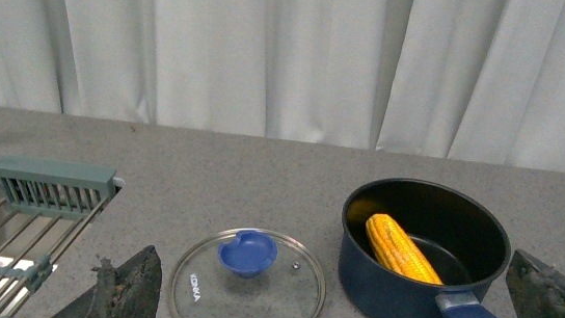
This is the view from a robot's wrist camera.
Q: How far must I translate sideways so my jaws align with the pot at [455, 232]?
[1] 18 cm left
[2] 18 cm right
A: 2
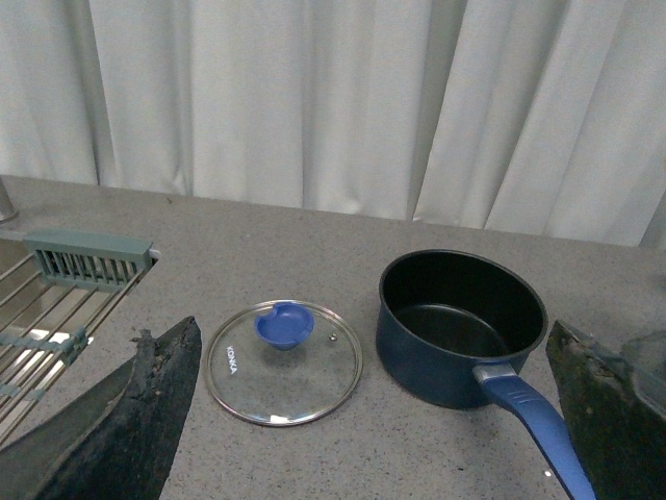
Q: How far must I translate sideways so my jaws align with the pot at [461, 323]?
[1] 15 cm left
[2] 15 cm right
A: 2
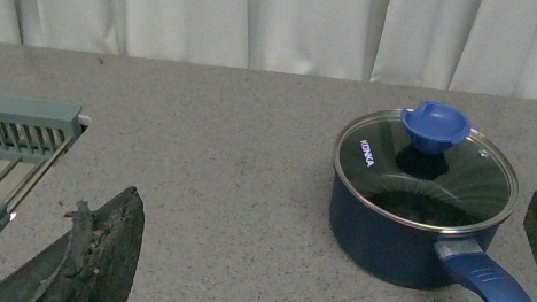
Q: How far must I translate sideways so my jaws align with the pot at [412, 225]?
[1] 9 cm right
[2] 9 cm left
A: 1
